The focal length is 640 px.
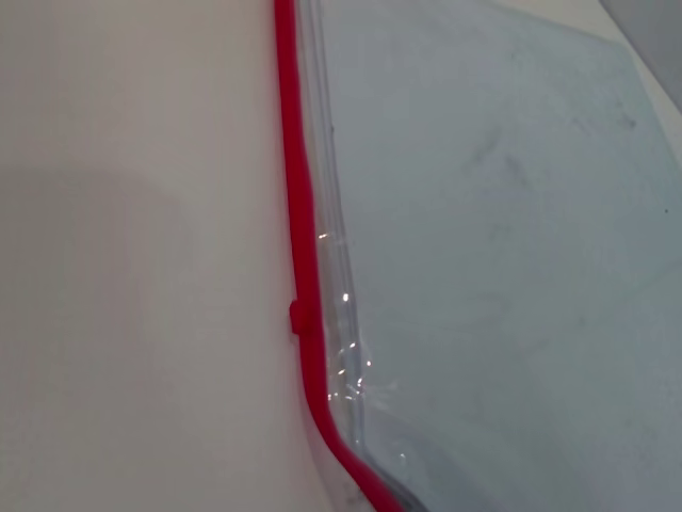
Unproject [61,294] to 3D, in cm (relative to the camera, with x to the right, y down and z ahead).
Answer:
(-8.3, 1.1, 18.8)

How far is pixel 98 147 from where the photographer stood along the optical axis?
217 mm

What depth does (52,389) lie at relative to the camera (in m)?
0.175

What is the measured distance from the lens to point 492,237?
0.267 meters

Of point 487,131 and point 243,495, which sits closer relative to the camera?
point 243,495

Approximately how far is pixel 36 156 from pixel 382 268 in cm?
12.1

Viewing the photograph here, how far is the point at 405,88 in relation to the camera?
0.963 feet

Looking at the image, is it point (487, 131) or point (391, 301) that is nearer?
point (391, 301)

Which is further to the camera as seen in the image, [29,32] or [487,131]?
[487,131]

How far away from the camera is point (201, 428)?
0.184 meters

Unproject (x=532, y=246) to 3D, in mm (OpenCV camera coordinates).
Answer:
(78, -4, 273)

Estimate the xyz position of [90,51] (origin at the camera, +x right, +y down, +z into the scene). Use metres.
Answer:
(-0.093, -0.074, 0.236)

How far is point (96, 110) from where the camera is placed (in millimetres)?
224

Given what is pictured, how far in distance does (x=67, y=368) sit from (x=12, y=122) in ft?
0.281

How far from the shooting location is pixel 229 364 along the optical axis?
7.75 inches

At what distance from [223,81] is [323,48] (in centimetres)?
5.5

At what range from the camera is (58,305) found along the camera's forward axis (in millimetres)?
186

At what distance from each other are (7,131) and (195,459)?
119 millimetres

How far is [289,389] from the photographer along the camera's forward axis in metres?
0.200

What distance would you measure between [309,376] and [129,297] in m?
0.060

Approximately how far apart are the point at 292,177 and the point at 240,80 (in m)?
0.048
